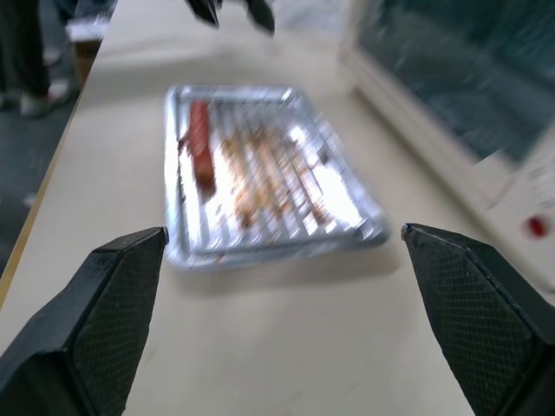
> Along the viewing direction, how far away is the point at 339,224 in mm? Tell me briefly.
From the lens, the point at 339,224 is about 242 millimetres away.
> The point at 512,204: more than 500 millimetres from the lens or not?
no
> i need the depth for the point at 461,261
In mm, please. Tell me briefly.
Measured from the camera, the point at 461,261 is 74 millimetres away.
